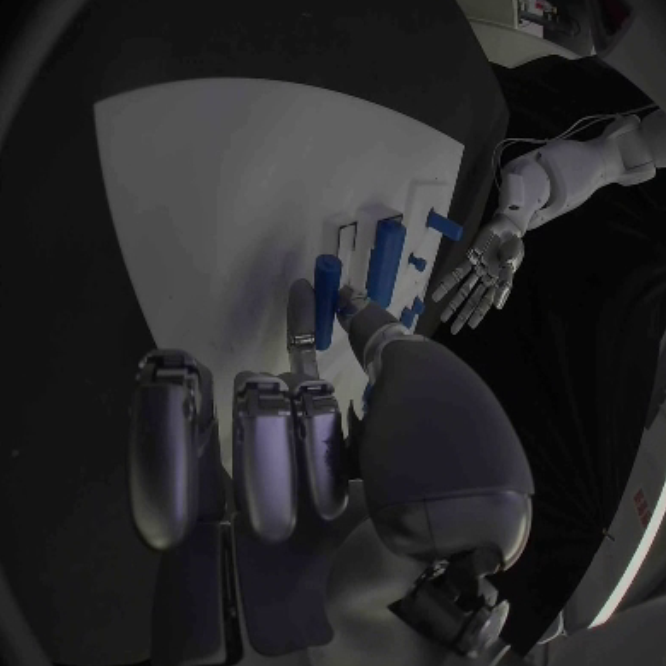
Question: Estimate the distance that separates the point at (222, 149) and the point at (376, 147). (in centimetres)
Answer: That's roughly 11.5 centimetres.

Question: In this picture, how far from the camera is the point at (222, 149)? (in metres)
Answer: Around 0.084 metres.

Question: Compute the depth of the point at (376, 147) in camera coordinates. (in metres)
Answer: Its depth is about 0.152 metres.

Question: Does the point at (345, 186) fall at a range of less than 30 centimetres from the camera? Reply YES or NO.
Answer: YES

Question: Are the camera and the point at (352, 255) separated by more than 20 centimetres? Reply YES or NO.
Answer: NO

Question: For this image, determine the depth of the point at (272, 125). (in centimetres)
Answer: 9.4 centimetres.

